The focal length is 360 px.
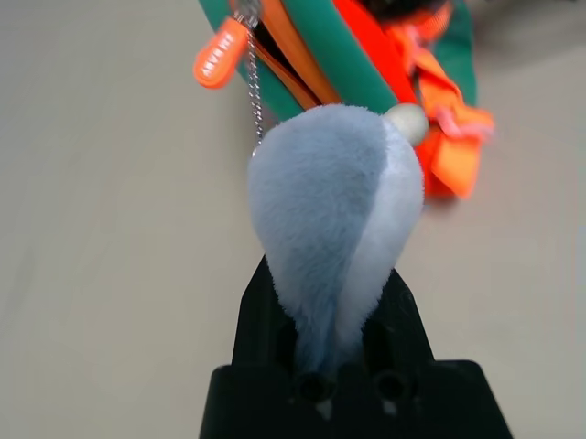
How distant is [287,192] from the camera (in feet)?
0.25

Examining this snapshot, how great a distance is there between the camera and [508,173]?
267mm

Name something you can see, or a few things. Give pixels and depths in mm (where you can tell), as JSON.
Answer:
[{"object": "grey-white plush", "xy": [334, 219], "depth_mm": 73}, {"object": "thin bead chain", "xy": [255, 87]}]

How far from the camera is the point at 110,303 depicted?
0.32 m

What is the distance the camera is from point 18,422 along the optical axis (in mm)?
300

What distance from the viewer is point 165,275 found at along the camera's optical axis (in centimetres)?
31.9

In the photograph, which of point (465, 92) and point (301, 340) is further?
point (465, 92)

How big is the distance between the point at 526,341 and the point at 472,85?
0.568ft

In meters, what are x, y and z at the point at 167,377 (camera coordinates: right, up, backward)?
(-0.099, -0.121, -0.281)

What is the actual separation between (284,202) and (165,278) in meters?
0.27

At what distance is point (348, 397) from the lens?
5.9 cm

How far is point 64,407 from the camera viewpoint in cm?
29.5

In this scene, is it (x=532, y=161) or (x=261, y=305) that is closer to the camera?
(x=261, y=305)

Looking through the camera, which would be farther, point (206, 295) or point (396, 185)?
point (206, 295)

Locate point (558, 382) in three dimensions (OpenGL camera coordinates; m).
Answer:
(0.155, -0.094, -0.211)

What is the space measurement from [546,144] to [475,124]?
8.6 cm

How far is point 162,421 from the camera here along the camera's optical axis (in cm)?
26.8

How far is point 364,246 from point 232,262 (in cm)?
24.3
